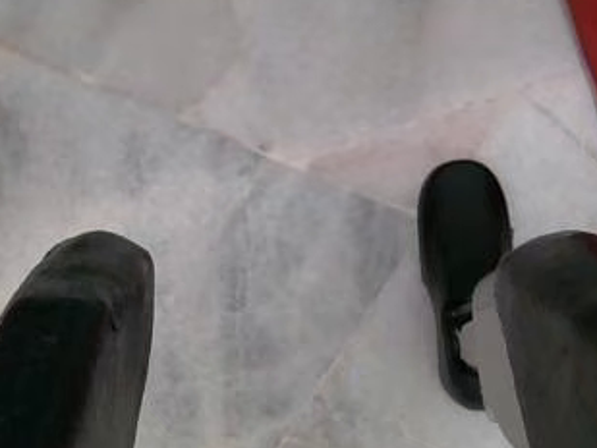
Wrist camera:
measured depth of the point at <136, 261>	0.09m
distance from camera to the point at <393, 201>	0.63m
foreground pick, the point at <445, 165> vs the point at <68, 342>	the point at <68, 342>
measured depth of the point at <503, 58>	0.62m
